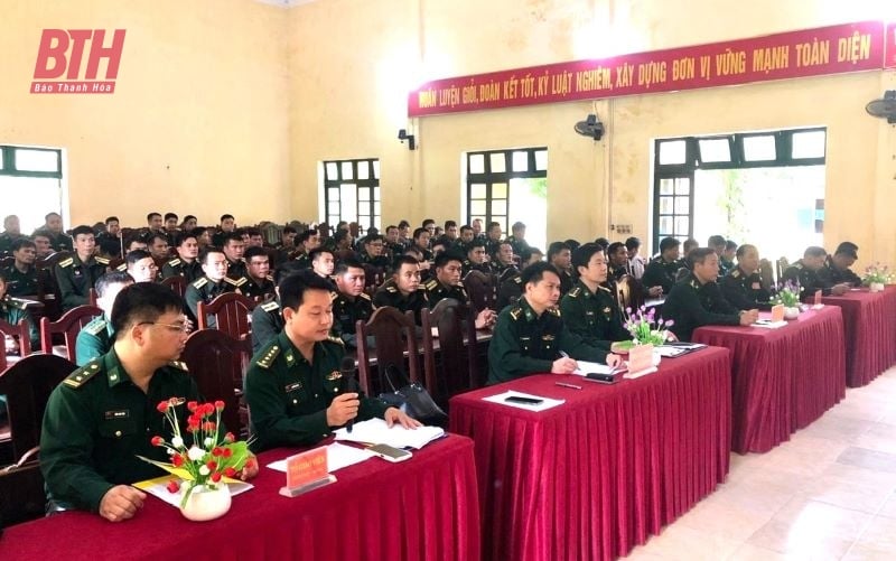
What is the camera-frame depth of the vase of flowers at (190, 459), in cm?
152.5
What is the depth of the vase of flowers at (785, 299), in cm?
468.8
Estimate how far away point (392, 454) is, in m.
1.932
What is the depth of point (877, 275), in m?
6.277
